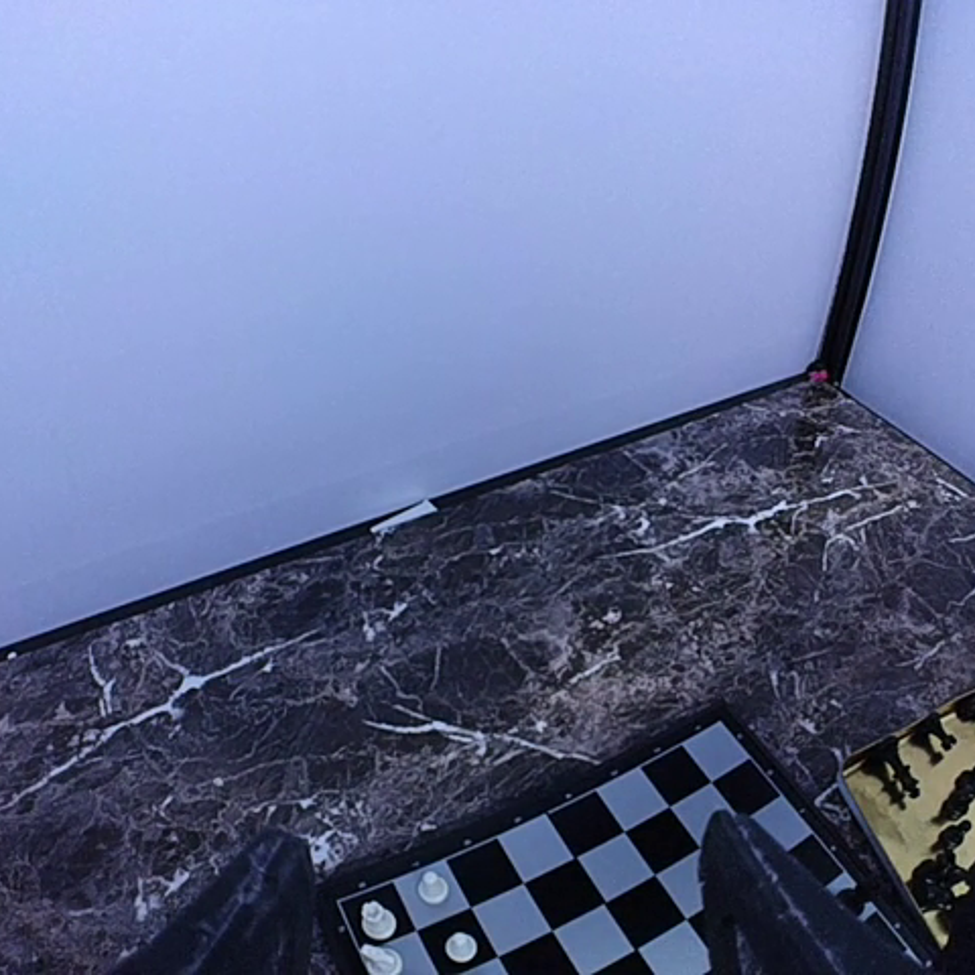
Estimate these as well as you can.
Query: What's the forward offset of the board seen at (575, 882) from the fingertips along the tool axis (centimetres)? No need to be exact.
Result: 16
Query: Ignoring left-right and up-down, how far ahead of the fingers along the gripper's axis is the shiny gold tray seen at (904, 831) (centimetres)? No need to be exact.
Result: 17
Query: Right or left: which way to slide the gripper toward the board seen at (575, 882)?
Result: right
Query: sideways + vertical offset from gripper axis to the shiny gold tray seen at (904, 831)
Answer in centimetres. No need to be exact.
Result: 26 to the right, then 25 down
